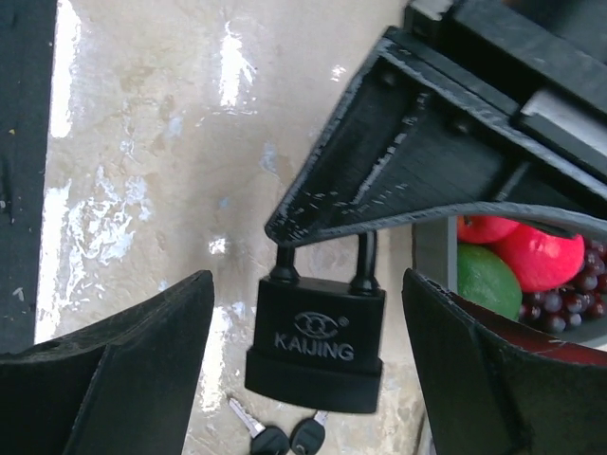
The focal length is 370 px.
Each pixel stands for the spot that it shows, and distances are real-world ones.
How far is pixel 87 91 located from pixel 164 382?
212 millimetres

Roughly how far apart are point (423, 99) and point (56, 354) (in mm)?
119

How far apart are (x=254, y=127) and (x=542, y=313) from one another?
12.34 inches

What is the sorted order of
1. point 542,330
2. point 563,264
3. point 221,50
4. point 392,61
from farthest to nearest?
point 542,330 → point 563,264 → point 221,50 → point 392,61

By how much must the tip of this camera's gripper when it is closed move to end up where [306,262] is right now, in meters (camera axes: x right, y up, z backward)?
(-0.002, -0.004, -0.141)

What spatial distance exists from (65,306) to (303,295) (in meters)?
0.169

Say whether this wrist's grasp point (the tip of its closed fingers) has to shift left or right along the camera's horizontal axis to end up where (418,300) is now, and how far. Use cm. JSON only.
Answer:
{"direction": "right", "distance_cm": 3.8}

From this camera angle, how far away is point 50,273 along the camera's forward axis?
223 mm

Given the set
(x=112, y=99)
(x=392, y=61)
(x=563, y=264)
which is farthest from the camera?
(x=563, y=264)

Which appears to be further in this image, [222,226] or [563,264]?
[563,264]

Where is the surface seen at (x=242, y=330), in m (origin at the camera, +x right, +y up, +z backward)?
(-0.050, -0.070, -0.269)

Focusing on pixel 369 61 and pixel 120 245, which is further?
pixel 120 245

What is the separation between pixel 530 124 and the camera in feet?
0.350

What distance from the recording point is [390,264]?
0.322 meters

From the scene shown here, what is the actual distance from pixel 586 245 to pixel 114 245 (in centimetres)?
40.7

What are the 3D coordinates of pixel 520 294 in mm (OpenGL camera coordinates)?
(169, -49, -298)

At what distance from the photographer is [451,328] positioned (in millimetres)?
96

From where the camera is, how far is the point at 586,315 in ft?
1.183

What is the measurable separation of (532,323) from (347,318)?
0.300 metres

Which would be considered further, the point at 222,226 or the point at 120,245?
the point at 222,226

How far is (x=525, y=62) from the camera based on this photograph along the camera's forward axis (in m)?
0.103

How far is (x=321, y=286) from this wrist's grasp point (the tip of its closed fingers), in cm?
0.7

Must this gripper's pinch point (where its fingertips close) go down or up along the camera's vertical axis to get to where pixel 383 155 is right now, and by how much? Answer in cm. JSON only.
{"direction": "up", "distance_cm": 4.5}

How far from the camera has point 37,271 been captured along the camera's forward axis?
8.74 inches

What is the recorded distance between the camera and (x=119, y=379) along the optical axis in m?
0.075

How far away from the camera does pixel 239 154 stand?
0.888 feet

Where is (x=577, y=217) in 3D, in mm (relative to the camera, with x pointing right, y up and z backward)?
(82, 5, -113)
